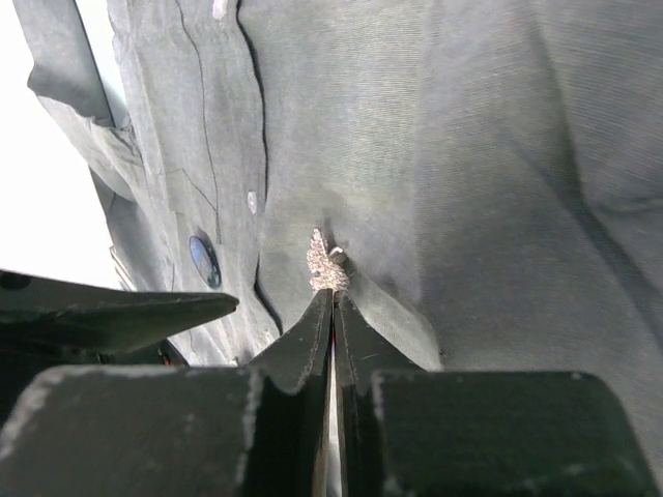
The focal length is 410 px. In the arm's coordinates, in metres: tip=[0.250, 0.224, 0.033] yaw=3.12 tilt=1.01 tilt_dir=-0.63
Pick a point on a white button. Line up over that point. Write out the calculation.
White button: at (252, 197)
Spot straight below the gripper: (357, 287)
Error right in the picture ≈ -0.082 m
Error up in the picture ≈ 0.019 m
Picture right, in the arm's axes = (cos(yaw), sin(yaw)) = (cos(3.12), sin(3.12)) = (-1.000, 0.022)
Picture up, in the arm's axes = (-sin(yaw), cos(yaw)) = (-0.022, -1.000)
Move = error right * picture right + error up * picture up = -0.082 * (-1.000, 0.022) + 0.019 * (-0.022, -1.000) = (0.082, -0.021) m
Goal = tip + move = (0.250, 0.224) + (0.082, -0.021) = (0.332, 0.203) m
Length of the move = sqrt(0.082^2 + (-0.021)^2) = 0.085 m
Lined up before moving (within 0.02 m)? 0.085 >= 0.02, so no
